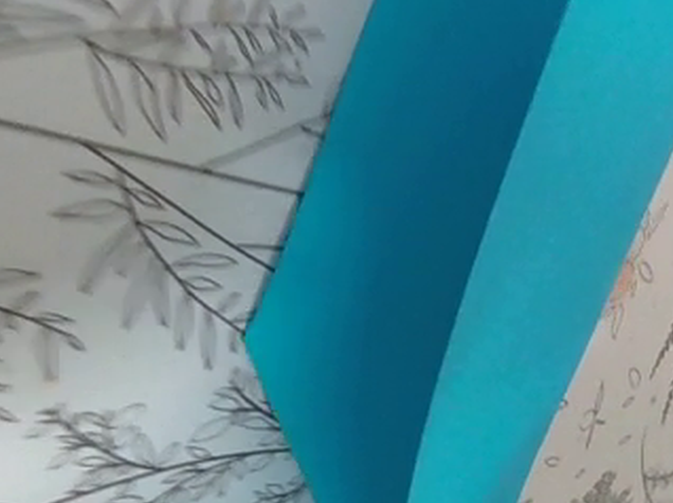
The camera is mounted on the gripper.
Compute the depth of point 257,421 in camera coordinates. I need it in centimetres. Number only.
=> 13.9
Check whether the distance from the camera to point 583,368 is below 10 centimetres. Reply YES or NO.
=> NO
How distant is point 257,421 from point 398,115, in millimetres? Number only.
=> 55
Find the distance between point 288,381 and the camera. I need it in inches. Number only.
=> 5.3
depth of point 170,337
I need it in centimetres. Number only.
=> 12.2
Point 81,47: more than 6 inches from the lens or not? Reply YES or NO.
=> NO
